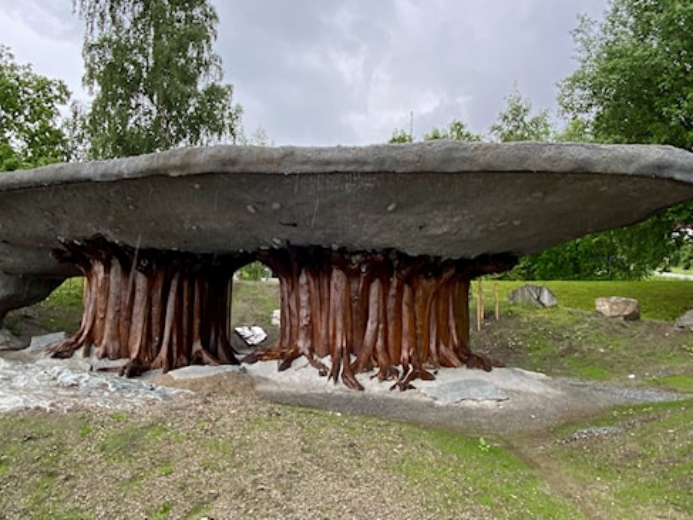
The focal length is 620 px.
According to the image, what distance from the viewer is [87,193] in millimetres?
5862

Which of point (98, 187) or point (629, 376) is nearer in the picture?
point (98, 187)

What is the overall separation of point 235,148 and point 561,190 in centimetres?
270

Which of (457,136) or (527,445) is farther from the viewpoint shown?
(457,136)

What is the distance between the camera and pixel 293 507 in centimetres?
299

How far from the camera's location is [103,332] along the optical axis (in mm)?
7821

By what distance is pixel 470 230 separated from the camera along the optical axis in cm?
615

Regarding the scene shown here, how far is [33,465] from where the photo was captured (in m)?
3.33

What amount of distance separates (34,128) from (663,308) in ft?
69.3

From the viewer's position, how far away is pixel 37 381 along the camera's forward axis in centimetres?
455

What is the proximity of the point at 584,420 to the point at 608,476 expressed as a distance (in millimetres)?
1788

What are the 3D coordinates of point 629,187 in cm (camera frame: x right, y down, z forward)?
(232, -60, 522)

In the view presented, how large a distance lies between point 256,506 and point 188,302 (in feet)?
17.7

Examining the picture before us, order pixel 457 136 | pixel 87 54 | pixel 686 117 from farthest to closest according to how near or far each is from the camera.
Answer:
1. pixel 457 136
2. pixel 87 54
3. pixel 686 117

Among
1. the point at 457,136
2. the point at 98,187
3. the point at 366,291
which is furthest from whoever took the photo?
the point at 457,136

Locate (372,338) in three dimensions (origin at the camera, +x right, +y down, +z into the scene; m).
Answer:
(0.28, 0.87, 6.83)

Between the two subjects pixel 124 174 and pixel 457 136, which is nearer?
pixel 124 174

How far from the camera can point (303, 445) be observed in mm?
3770

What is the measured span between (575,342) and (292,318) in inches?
290

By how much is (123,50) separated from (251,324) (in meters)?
11.2

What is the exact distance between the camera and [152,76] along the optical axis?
20113 mm

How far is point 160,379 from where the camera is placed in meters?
6.34

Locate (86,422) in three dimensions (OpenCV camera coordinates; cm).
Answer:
(-167, 104, 386)
